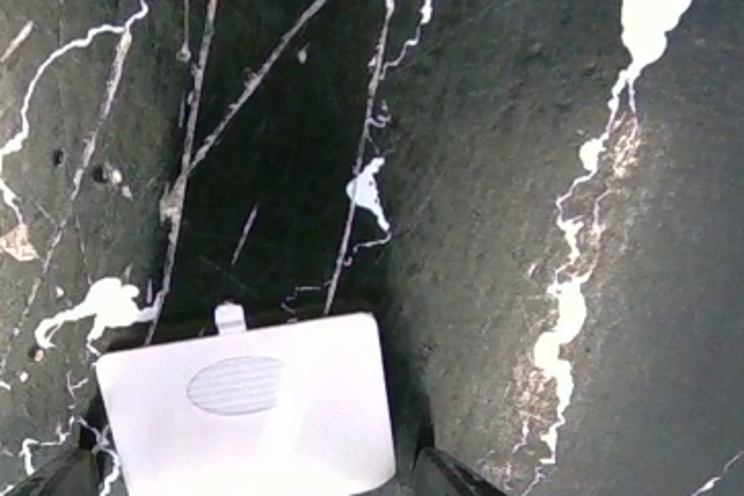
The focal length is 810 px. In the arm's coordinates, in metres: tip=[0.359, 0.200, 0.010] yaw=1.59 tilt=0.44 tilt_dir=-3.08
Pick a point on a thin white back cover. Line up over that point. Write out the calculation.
Thin white back cover: pixel (249, 404)
Spot straight below the gripper: (258, 472)
Gap right in the picture: about -0.002 m
Gap up in the picture: about 0.016 m
Picture right, in the arm's axes = (cos(yaw), sin(yaw)) = (cos(1.59), sin(1.59)) = (-0.019, 1.000)
Picture up, in the arm's axes = (-sin(yaw), cos(yaw)) = (-1.000, -0.019)
Move = gap right * picture right + gap up * picture up = -0.002 * (-0.019, 1.000) + 0.016 * (-1.000, -0.019) = (-0.016, -0.002) m
New position = tip + move = (0.359, 0.200) + (-0.016, -0.002) = (0.343, 0.198) m
Length of the move = sqrt((-0.016)^2 + (-0.002)^2) = 0.016 m
Lined up before moving (within 0.02 m)? 0.016 < 0.02, so yes
